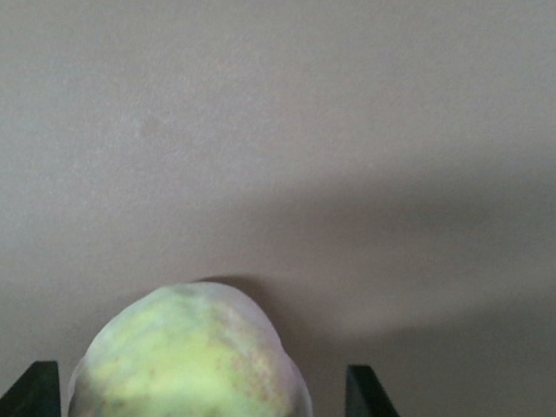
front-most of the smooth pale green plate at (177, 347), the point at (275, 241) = No smooth pale green plate visible.
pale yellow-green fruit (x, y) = (192, 399)
